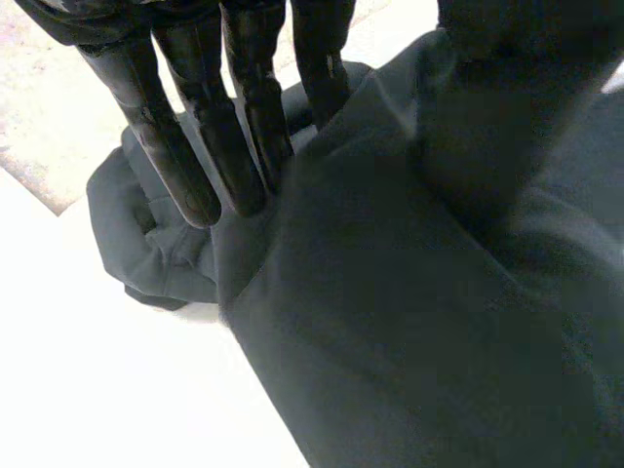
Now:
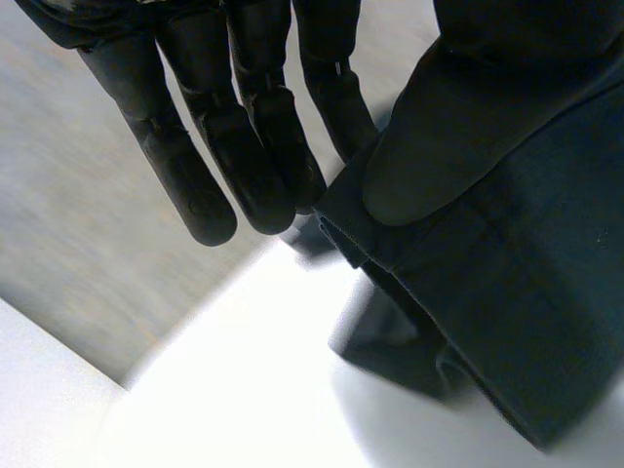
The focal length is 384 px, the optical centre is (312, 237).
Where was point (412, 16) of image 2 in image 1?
out of view
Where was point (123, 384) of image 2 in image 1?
[58, 215]
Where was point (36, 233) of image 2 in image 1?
out of view
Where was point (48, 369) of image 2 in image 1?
out of view
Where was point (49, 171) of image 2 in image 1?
out of view
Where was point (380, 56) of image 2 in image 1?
out of view
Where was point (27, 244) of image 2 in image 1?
out of view
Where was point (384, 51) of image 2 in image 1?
out of view
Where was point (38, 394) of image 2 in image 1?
out of view
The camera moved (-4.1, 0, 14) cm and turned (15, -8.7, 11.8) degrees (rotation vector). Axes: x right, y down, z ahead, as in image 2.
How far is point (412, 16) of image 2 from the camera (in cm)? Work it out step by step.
In image 1: out of view, so can't triangulate
Depth by eye ≈ 63.8 cm
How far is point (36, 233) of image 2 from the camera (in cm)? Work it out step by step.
In image 1: out of view, so can't triangulate
Depth by eye ≈ 56.3 cm
